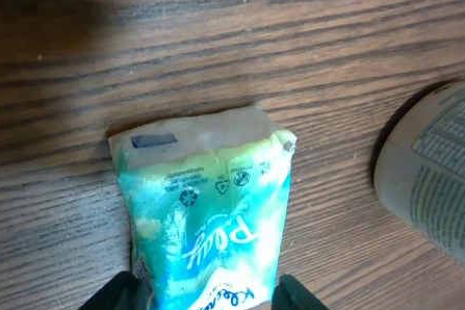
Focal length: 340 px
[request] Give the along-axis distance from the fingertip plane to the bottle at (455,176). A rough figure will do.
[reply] 3 centimeters ahead.
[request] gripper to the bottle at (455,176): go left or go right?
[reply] Hmm, right.
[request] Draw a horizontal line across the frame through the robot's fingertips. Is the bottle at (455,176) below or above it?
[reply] The bottle at (455,176) appears above the robot's fingertips in the frame.
